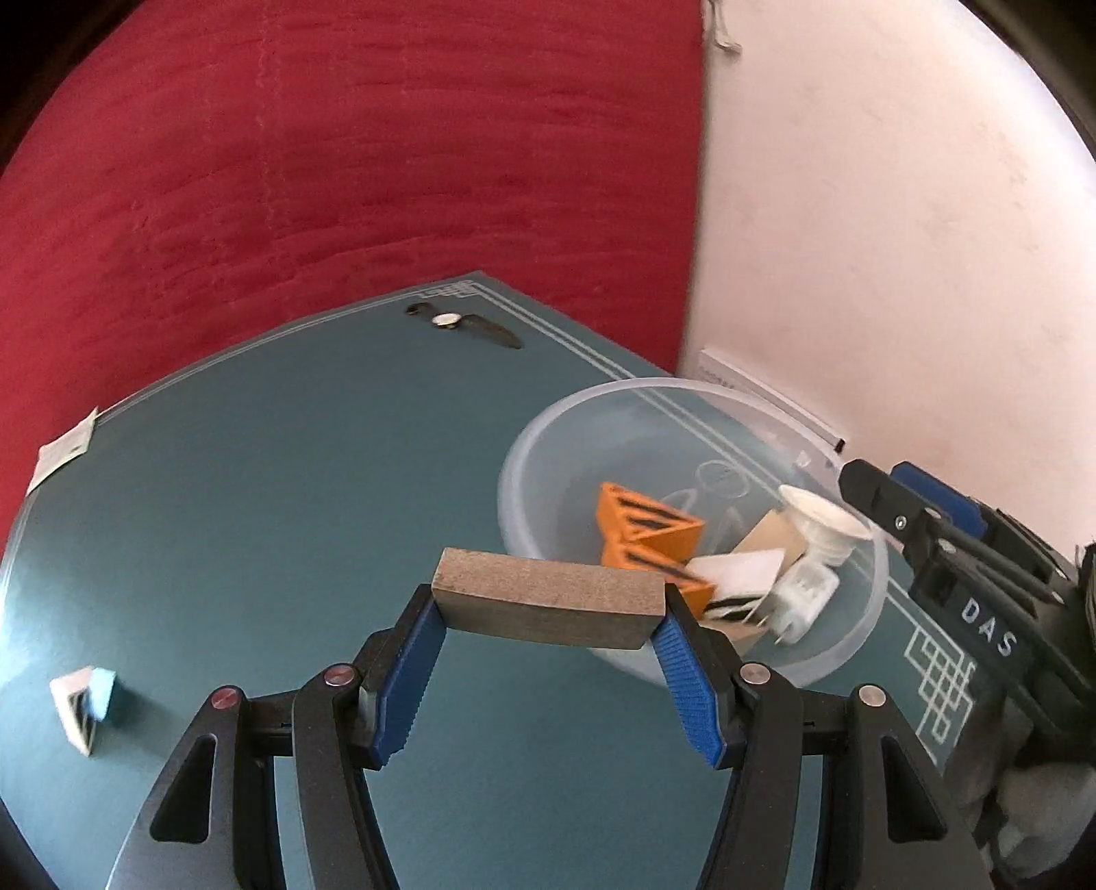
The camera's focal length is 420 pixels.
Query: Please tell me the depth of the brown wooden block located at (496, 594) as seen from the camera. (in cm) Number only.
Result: 9.9
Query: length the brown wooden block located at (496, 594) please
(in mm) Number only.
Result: 58
